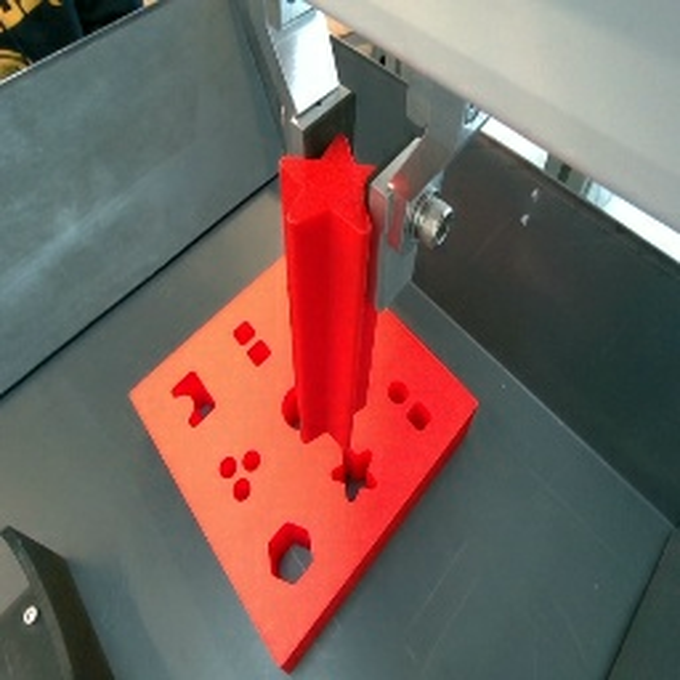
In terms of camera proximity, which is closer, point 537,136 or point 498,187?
point 537,136

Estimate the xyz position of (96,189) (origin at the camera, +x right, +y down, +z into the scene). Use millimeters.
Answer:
(-256, -123, 448)

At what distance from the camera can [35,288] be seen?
17.12 inches

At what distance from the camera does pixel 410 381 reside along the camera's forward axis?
38.0 cm

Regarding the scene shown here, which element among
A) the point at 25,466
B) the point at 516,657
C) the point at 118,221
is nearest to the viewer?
the point at 516,657

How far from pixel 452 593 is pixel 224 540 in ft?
0.63

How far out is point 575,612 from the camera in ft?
1.11

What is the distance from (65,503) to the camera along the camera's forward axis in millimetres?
389

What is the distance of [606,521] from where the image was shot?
368mm

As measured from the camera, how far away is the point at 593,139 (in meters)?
0.06

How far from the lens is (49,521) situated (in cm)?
38.2

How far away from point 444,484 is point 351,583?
0.12 metres

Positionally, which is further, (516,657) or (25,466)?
(25,466)

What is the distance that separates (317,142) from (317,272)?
0.099 feet

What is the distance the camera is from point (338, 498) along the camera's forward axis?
0.34 metres

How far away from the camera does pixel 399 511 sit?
1.106ft

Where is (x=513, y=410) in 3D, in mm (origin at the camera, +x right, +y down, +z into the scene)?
(184, 54, 418)

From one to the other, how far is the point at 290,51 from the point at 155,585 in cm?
35.5

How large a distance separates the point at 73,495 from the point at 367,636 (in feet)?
0.95

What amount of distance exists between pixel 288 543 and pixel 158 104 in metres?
0.38

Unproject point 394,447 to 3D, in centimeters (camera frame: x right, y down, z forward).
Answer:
(5.3, 6.9, 35.3)

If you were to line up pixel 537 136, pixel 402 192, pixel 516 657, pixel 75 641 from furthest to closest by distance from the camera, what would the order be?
pixel 516 657
pixel 75 641
pixel 402 192
pixel 537 136

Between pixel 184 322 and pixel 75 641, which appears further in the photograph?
pixel 184 322
